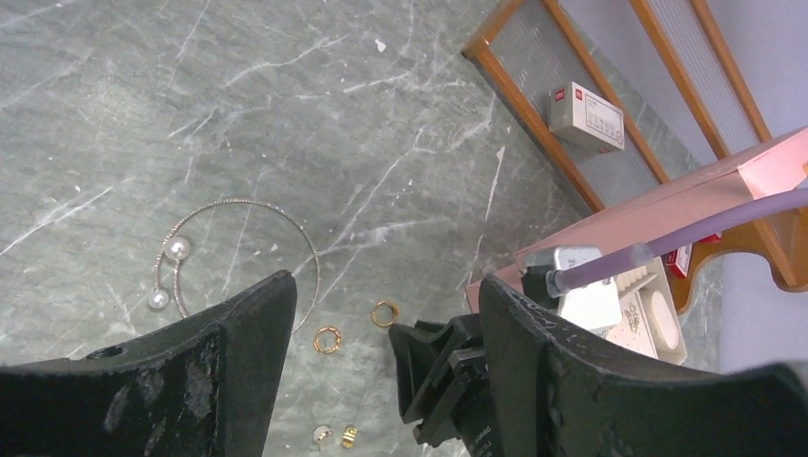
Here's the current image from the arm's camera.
Measured across, the box at (584, 118) comes to 6.3 centimetres.
The camera's distance to the box at (584, 118) comes out to 48.1 centimetres.
